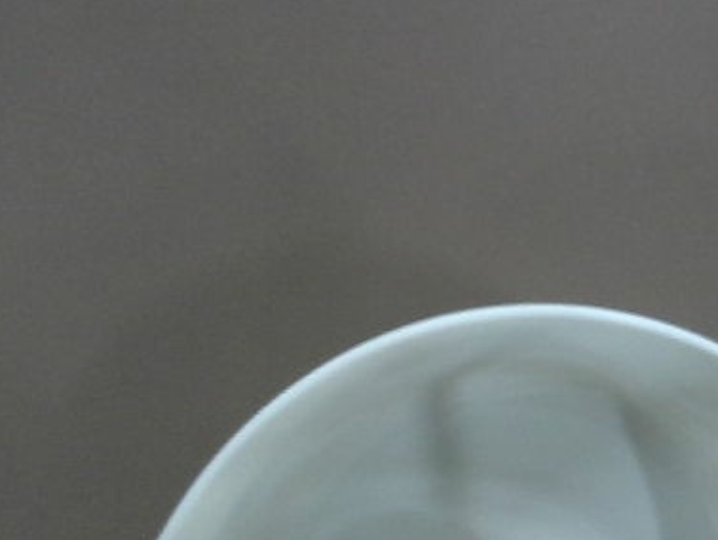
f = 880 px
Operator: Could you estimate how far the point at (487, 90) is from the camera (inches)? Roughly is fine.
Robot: Depth: 7in.
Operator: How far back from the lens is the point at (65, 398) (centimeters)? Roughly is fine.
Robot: Approximately 18cm.
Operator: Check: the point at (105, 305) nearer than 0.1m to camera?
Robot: Nope
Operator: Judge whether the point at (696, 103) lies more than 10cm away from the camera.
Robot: Yep
